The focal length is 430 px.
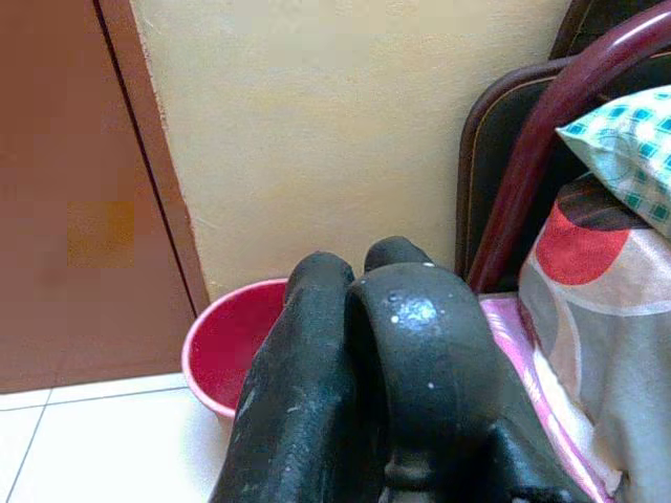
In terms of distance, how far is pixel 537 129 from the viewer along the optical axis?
1.598ft

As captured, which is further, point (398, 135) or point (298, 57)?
point (398, 135)

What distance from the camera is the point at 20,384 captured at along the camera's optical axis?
852 mm

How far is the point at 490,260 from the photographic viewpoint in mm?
601

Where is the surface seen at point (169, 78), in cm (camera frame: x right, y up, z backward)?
(-20.6, 20.5, -51.9)

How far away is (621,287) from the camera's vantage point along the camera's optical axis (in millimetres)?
429

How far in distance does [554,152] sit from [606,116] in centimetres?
6.6

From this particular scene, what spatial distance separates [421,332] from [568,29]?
1.976 ft

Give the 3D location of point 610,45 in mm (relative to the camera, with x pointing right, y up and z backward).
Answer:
(280, 205, -436)

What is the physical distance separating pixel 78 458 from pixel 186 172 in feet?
1.909

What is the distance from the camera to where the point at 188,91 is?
53.2cm

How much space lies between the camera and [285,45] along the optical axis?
0.510 meters

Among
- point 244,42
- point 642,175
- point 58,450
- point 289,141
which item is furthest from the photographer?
point 58,450

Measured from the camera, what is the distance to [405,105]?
574 millimetres

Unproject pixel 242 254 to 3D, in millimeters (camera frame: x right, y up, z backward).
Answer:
(-158, -15, -710)

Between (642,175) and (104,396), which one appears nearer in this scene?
(642,175)

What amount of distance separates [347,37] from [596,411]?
51.2cm

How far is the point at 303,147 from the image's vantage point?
596mm

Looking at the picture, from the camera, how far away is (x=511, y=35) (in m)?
0.531

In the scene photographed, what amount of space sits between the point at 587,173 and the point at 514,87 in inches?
5.38

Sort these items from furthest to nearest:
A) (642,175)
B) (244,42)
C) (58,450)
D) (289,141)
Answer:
(58,450) → (289,141) → (244,42) → (642,175)

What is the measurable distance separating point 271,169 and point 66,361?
593 mm

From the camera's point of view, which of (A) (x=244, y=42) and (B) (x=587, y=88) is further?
(A) (x=244, y=42)
